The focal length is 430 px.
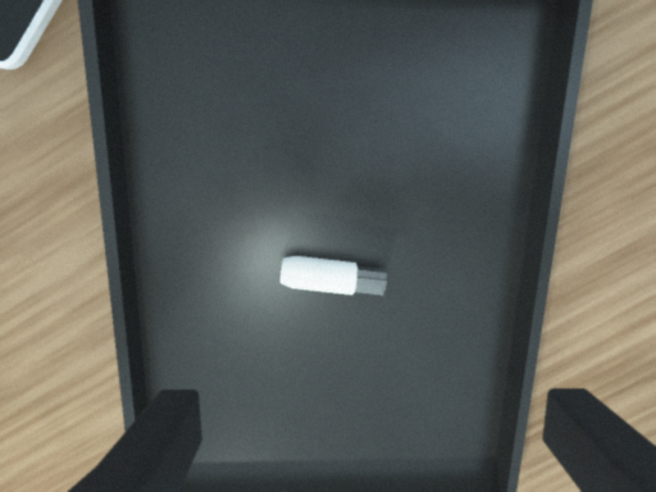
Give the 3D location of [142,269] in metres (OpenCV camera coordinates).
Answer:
(-0.092, 0.012, 0.212)

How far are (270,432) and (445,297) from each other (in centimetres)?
12.2

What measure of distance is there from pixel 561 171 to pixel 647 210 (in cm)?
6.7

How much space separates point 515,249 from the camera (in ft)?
0.72

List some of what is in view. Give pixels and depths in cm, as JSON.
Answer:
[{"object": "plug", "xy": [332, 276], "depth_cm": 20.4}, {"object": "tray", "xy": [337, 174], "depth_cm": 20.5}]

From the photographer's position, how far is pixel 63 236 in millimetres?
209

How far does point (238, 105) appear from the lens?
19.5 cm

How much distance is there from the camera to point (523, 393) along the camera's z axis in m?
0.22

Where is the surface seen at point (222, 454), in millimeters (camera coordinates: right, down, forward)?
(-60, 117, 240)

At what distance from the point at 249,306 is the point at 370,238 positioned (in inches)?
2.81

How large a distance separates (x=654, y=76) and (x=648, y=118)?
0.02 metres

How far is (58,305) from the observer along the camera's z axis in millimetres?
217

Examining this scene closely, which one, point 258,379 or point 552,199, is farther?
point 258,379

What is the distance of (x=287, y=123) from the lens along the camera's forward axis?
198mm

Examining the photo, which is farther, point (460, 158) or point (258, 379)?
point (258, 379)

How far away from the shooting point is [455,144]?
20.4 cm

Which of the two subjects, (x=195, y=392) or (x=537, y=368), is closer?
(x=195, y=392)

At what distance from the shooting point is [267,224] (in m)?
0.21
